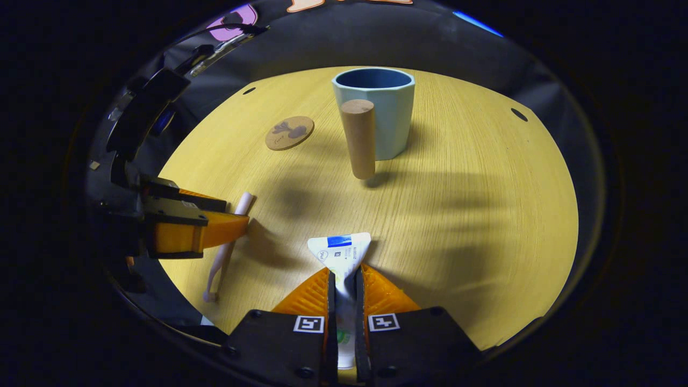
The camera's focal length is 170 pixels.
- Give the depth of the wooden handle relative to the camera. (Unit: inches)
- 3.8 in.
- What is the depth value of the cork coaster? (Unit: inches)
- 9.8 in.
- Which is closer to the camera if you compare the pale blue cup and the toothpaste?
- The toothpaste.
